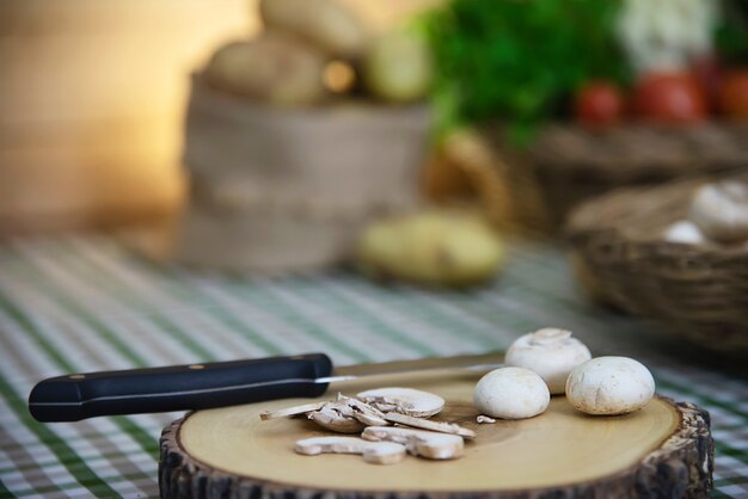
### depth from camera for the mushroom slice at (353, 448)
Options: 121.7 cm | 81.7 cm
81.7 cm

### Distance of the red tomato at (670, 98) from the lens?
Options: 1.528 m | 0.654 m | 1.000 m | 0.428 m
1.528 m

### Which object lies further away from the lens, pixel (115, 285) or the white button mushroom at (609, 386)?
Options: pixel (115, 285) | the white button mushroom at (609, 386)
pixel (115, 285)

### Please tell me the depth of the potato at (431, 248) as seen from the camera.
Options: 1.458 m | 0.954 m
1.458 m

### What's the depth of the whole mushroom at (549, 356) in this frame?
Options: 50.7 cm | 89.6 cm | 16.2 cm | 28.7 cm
89.6 cm

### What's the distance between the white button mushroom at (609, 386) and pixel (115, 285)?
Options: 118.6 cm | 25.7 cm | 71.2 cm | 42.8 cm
71.2 cm

